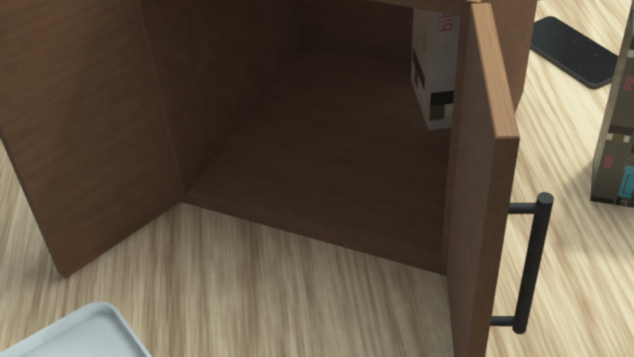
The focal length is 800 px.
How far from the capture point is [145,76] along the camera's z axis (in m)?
0.745

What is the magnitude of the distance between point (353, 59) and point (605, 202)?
14.23 inches

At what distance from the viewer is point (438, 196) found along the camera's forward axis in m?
0.834

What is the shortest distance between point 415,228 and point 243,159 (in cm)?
21.4

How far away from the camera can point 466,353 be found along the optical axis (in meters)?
0.611

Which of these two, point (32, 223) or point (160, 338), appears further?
point (32, 223)

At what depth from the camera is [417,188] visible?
2.772ft

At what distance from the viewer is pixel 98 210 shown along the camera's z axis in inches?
30.76

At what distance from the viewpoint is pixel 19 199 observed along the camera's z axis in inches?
34.82

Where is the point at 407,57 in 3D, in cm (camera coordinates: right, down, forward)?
(11.4, -15.3, 100.9)

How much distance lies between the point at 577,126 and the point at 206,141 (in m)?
0.424

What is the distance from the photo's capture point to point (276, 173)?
87.3 cm

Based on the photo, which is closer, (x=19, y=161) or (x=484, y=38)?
(x=484, y=38)

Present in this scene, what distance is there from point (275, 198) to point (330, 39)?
28.7 centimetres

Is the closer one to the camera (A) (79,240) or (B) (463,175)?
(B) (463,175)

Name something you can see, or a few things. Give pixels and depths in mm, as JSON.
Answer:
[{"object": "phone", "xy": [573, 52], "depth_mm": 1014}]

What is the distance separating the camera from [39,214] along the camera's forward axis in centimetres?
73.1

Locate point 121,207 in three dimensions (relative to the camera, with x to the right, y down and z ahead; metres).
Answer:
(-0.196, 0.029, 0.803)
